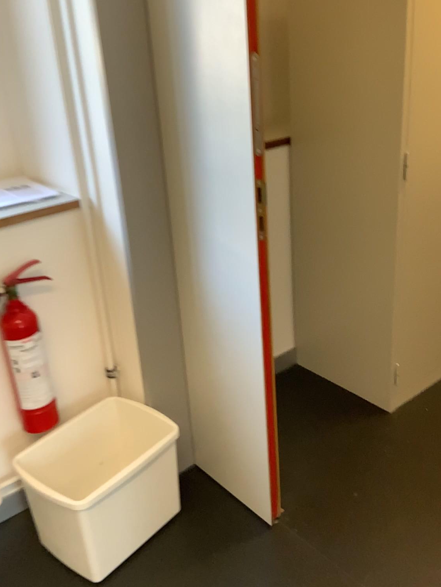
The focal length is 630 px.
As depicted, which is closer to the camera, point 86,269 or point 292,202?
point 86,269

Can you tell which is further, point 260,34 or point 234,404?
point 260,34

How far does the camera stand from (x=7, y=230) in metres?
1.80

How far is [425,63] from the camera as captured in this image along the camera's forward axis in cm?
196

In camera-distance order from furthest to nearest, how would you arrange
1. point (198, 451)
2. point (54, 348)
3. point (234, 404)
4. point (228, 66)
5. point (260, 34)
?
point (260, 34) → point (198, 451) → point (54, 348) → point (234, 404) → point (228, 66)

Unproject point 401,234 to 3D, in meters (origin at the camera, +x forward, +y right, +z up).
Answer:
(2.17, 0.63, 0.21)

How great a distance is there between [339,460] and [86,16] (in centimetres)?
160

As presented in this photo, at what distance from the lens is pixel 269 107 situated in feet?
8.42

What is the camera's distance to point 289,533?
191 centimetres

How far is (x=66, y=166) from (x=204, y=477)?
3.68 ft

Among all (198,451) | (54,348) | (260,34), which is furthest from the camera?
(260,34)

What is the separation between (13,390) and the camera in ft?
6.43

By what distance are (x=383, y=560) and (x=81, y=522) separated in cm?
85

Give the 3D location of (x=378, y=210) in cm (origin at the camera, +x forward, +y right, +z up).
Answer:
(214, 54, 29)

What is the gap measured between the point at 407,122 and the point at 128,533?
5.03ft

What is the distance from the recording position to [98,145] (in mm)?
1764

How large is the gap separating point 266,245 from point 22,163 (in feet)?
3.20

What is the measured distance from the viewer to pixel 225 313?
69.9 inches

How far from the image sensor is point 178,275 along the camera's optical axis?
6.22ft

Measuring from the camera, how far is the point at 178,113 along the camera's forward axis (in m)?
1.65

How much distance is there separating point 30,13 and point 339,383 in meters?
1.74

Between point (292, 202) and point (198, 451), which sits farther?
point (292, 202)

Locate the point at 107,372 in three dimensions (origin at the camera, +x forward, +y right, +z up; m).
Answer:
(2.17, -0.39, -0.27)
